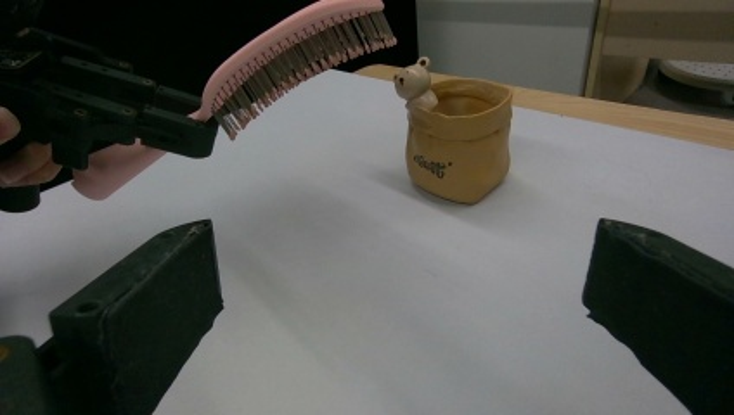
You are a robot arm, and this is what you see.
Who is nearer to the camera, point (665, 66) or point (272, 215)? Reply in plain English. point (272, 215)
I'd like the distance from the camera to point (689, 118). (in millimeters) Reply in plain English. Point (689, 118) sits about 379 mm away.
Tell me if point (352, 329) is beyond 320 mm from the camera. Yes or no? No.
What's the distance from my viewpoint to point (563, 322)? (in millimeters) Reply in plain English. It's about 206 mm away.
